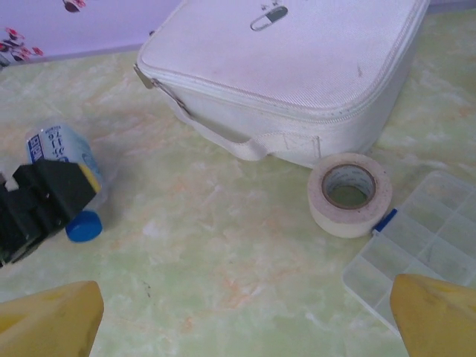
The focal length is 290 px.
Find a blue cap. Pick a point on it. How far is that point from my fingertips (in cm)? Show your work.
Where the fingertips would meet: at (245, 292), depth ≈ 9.3 cm
Blue cap: at (85, 227), depth ≈ 26.7 cm
Ahead = object depth - fingertip depth = 26.7 - 9.3 = 17.4 cm
Right of the fingertips ≈ -14.6 cm
Down from the fingertips ≈ 0.8 cm
Straight-line distance = √(ahead² + right² + down²) = √(17.4² + (-14.6)² + 0.8²) = 22.7 cm
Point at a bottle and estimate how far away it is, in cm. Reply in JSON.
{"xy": [52, 140], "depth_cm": 29.6}
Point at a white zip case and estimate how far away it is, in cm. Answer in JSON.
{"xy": [294, 81], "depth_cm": 23.1}
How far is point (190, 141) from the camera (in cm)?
35.8
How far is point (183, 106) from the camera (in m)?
0.31
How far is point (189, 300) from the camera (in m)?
0.27
